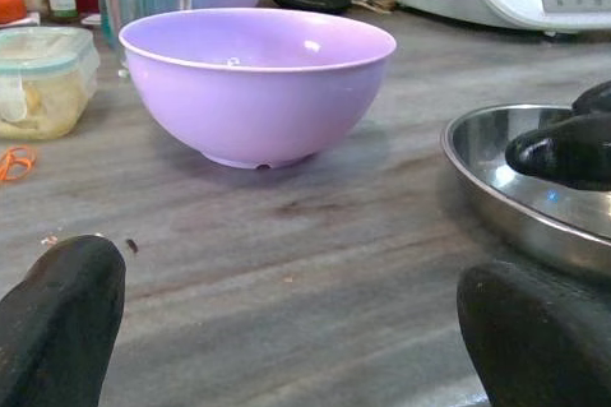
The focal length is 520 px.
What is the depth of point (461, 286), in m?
0.10
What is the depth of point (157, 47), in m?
0.29
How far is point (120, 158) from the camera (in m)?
0.28
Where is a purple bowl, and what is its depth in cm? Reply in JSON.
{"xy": [259, 79], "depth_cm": 20.9}
